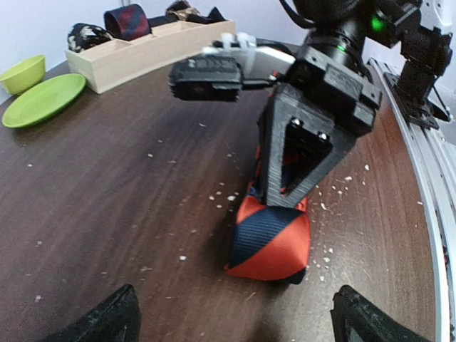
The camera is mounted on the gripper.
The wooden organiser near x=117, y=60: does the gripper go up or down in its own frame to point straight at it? Go up.
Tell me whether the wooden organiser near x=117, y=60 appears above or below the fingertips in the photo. In the photo, the wooden organiser near x=117, y=60 is above the fingertips.
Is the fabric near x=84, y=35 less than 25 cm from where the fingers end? No
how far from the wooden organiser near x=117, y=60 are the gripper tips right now Close to 0.350 m.
